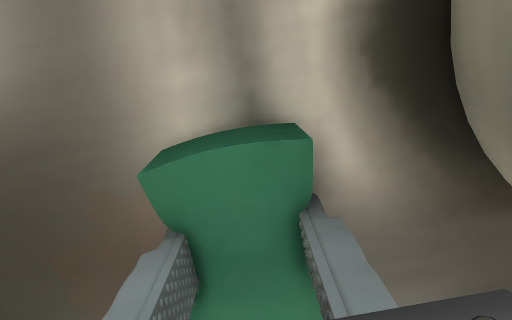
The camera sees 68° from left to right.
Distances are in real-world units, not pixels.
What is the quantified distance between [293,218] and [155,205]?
5.5 centimetres

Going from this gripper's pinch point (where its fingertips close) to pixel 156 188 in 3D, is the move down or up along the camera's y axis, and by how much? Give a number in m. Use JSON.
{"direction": "up", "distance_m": 0.021}

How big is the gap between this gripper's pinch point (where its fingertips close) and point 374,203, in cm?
6.3

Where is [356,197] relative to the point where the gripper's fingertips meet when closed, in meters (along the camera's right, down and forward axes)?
(0.053, -0.014, 0.001)

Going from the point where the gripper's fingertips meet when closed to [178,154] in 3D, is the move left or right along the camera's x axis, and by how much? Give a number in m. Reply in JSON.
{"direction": "left", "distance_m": 0.028}

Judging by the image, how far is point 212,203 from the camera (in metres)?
0.15

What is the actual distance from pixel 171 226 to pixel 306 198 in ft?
0.18

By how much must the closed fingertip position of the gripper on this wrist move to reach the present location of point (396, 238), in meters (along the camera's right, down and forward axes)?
(0.074, 0.007, 0.006)

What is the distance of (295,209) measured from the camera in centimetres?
15.1

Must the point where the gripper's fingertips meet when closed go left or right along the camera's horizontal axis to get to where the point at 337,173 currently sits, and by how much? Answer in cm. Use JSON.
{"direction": "right", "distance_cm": 4.3}

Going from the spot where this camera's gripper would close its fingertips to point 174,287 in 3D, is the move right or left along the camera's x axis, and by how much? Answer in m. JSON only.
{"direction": "left", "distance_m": 0.024}

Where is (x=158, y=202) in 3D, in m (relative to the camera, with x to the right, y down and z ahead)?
(-0.039, 0.017, 0.149)

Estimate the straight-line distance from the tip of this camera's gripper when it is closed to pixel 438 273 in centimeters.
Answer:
10.1

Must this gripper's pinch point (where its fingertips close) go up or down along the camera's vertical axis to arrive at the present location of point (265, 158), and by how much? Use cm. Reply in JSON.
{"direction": "up", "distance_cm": 3.3}

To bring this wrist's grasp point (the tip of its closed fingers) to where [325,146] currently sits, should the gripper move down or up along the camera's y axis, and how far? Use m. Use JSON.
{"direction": "up", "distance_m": 0.039}

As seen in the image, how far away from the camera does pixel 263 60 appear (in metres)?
0.17

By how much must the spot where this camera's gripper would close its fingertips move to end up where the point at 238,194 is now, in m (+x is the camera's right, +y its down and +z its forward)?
(-0.003, -0.019, -0.037)

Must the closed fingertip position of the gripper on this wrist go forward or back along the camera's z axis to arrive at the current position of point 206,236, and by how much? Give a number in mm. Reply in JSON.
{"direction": "back", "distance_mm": 32}

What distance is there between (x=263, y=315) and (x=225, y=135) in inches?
3.06

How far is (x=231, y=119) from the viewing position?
0.575 ft
